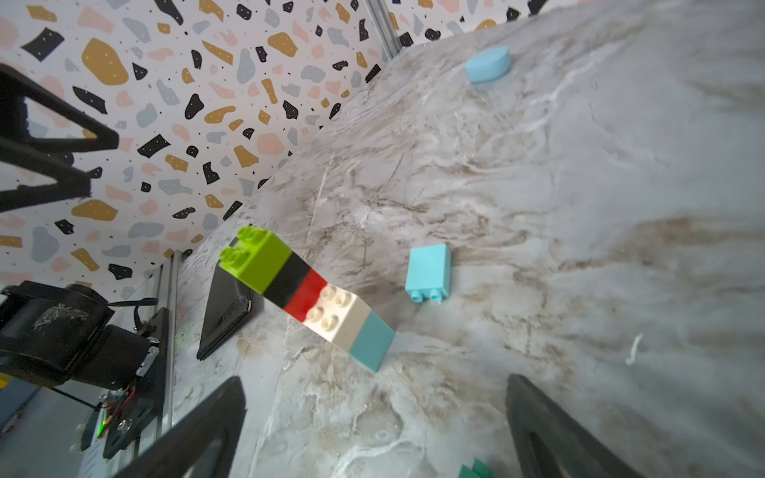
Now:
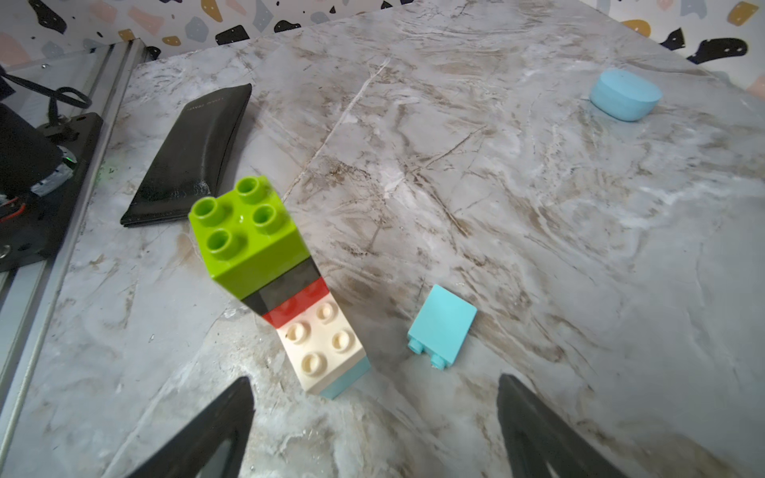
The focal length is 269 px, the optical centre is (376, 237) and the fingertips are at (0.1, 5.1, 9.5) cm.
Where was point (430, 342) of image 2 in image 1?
[423, 284]
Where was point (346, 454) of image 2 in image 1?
[401, 400]
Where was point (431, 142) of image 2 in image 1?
[379, 177]
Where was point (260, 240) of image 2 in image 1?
[257, 247]
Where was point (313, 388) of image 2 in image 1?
[338, 339]
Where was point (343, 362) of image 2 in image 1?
[348, 311]
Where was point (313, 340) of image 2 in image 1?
[326, 312]
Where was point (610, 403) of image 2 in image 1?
[576, 239]
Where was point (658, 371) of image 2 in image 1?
[600, 196]
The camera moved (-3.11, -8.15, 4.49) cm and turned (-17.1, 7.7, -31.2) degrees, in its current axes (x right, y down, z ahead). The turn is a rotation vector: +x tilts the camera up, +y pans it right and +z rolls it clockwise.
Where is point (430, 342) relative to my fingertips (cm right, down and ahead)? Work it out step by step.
Match in image 1: (423, 284)
Lens distortion: small
Without the rotation = (423, 284) rotated by (17.1, -7.7, 31.2) degrees = (378, 214)
Shift in y = 214 − 342 = -128 px
Pixels from centre = 214 − 237 = -23 px
Depth = (focal length × move down − pixels from centre × move ahead) ÷ shift = (269 × (-8.15) − (-23) × 4.49) ÷ (-128) = (-2192.35 − (-103.27)) ÷ (-128) = -2089.08 ÷ (-128) = 16.3 cm
Right of the camera ≈ 3.3 cm
Down from the camera ≈ 5.9 cm
Offset = (right, down, depth) − fingertips = (3.3, 5.9, 16.3) − (0.1, 5.1, 9.5) = (3.2, 0.8, 6.8) cm
Would closing now pinch that exact spot? no
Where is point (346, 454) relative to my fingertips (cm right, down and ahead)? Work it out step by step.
Match in image 1: (401, 400)
Lens distortion: small
Without the rotation = (401, 400) rotated by (17.1, -7.7, 31.2) degrees = (306, 291)
Shift in y = 291 − 454 = -163 px
Pixels from centre = 291 − 237 = 54 px
Depth = (focal length × move down − pixels from centre × move ahead) ÷ shift = (269 × (-8.15) − 54 × 4.49) ÷ (-163) = (-2192.35 − 242.46) ÷ (-163) = -2434.81 ÷ (-163) = 14.9 cm
Right of the camera ≈ -1.7 cm
Down from the camera ≈ 11.2 cm
Offset = (right, down, depth) − fingertips = (-1.7, 11.2, 14.9) − (0.1, 5.1, 9.5) = (-1.8, 6.1, 5.4) cm
Would closing now pinch that exact spot? no
